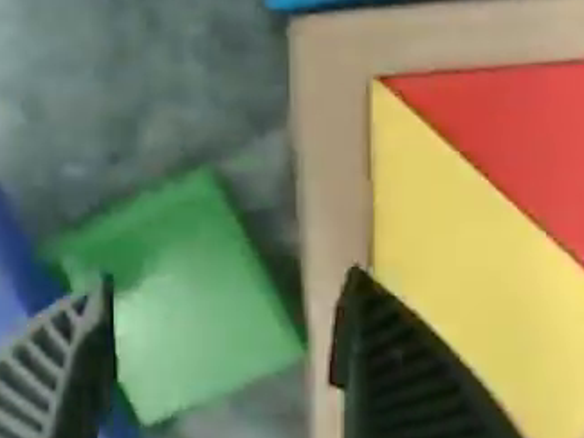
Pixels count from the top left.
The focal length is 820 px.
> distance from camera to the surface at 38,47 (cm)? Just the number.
11.8
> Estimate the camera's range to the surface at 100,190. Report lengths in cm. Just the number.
12.7
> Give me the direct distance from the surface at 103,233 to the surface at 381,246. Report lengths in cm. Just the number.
4.3
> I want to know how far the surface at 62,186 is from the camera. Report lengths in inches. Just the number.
5.0
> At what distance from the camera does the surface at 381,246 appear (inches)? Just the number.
5.1
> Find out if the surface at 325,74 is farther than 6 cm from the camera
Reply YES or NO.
YES
